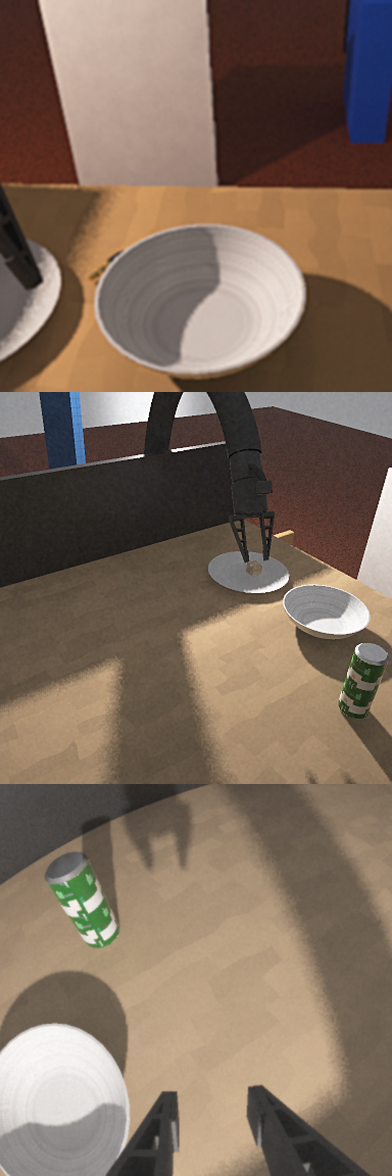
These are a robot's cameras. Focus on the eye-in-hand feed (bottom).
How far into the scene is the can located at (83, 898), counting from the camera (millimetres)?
293

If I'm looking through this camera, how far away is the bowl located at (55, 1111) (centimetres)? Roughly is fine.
27

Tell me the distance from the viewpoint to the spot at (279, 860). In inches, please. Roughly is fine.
17

